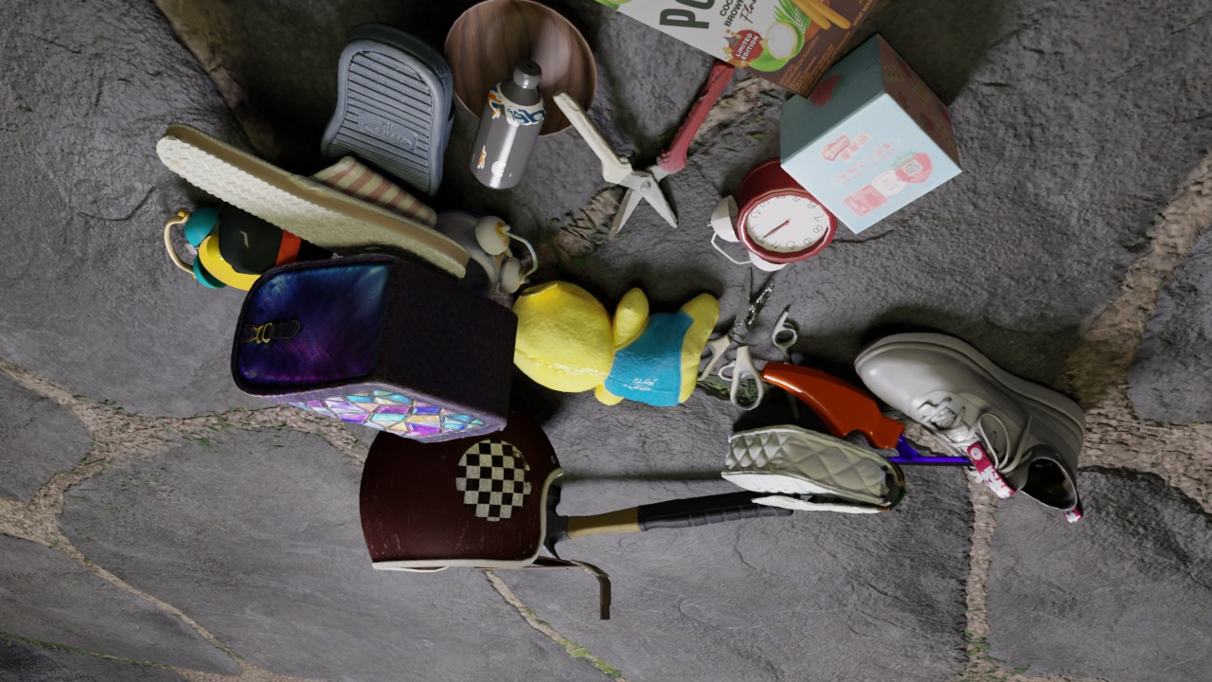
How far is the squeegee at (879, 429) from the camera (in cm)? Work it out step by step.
Edges: (762, 370), (972, 464)
True span parallel to the image plane ≈ 23.5 cm
Apparent span = sqrt((972 - 762)^2 + (464 - 370)^2) = 230 px
Focal length ≈ 870 px
Depth = focal length * true span / apparent span = 870 * 23.5 / 230 = 88.9 cm
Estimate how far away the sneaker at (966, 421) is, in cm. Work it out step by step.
Edges: (856, 356), (1075, 474)
True span parallel to the image plane ≈ 24.4 cm
Apparent span = sqrt((1075 - 856)^2 + (474 - 356)^2) = 249 px
Depth = focal length * true span / apparent span = 870 * 24.4 / 249 = 85.3 cm
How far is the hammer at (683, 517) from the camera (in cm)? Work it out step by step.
Edges: (547, 508), (791, 514)
True span parallel to the image plane ≈ 31.1 cm
Apparent span = sqrt((791 - 547)^2 + (514 - 508)^2) = 244 px
Depth = focal length * true span / apparent span = 870 * 31.1 / 244 = 110.9 cm
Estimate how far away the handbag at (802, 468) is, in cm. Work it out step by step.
Edges: (727, 452), (904, 492)
True span parallel to the image plane ≈ 19.8 cm
Apparent span = sqrt((904 - 727)^2 + (492 - 452)^2) = 181 px
Depth = focal length * true span / apparent span = 870 * 19.8 / 181 = 95.2 cm
